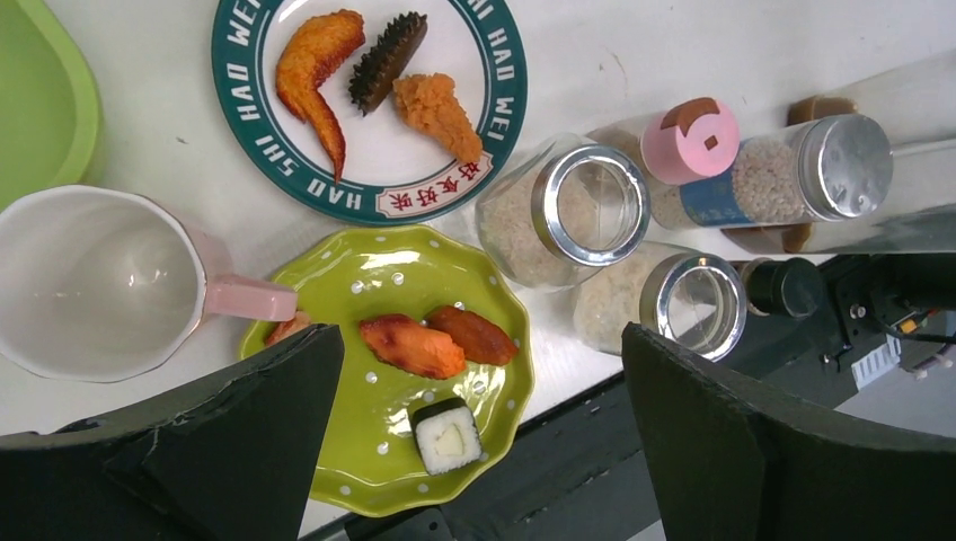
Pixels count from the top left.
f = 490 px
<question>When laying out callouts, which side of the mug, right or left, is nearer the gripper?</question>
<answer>Right</answer>
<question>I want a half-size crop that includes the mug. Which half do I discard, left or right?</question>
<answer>Right</answer>
